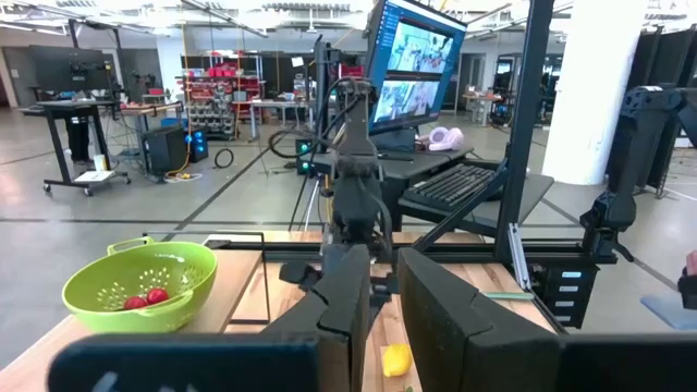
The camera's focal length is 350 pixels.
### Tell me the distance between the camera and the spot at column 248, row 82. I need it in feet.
14.7 ft

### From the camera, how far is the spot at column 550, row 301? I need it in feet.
2.7 ft

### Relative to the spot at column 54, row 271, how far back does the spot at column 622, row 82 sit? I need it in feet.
3.2 ft

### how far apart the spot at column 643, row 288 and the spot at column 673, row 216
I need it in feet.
4.2 ft

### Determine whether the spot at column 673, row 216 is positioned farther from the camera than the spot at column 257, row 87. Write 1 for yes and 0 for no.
0

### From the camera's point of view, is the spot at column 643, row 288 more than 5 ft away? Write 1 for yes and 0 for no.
1

